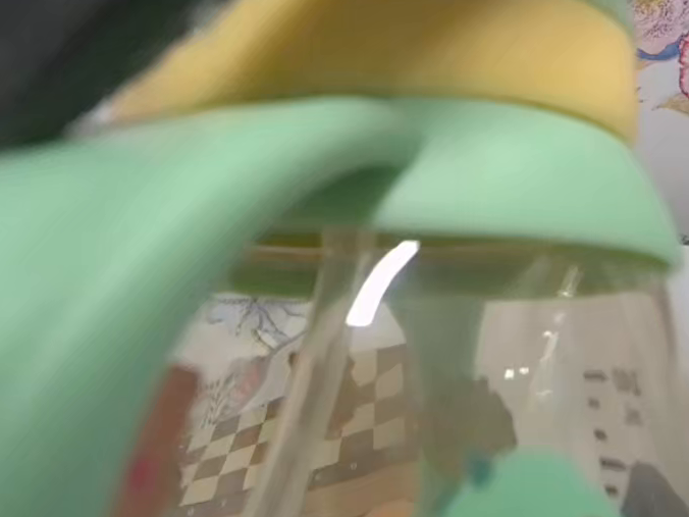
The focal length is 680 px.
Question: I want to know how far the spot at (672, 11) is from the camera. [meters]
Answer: 0.625 meters

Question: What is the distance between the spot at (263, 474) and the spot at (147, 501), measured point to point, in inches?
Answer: 1.3 inches

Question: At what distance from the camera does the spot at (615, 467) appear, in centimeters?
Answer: 6.1 centimeters

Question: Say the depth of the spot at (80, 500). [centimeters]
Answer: 4.9 centimeters

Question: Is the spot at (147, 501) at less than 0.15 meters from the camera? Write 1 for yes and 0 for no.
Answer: 1

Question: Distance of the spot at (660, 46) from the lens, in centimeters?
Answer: 64.8 centimeters

